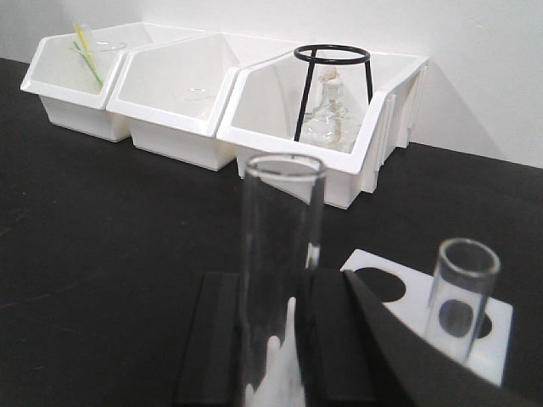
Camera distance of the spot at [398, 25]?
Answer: Somewhere near 52.3 cm.
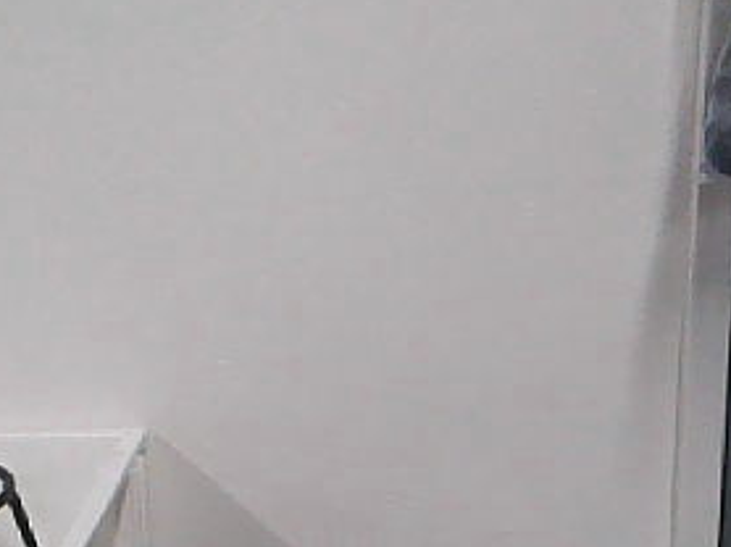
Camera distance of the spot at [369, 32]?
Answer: Somewhere near 70.2 cm.
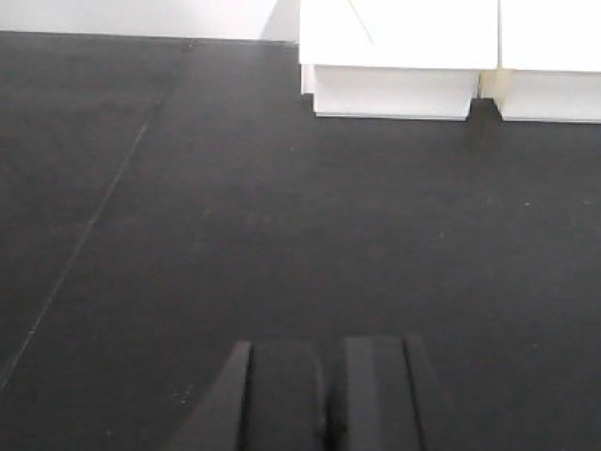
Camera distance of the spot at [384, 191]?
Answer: Somewhere near 48.8 cm.
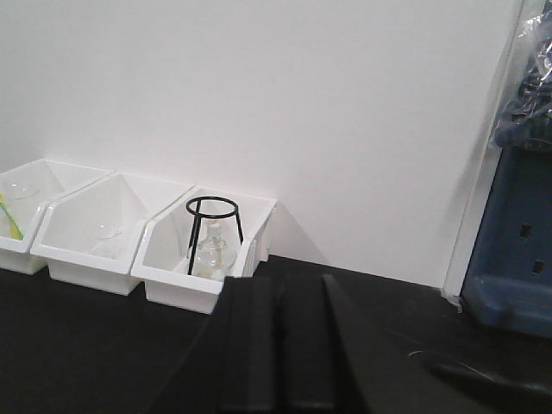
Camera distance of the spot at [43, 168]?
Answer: Somewhere near 82.2 cm.
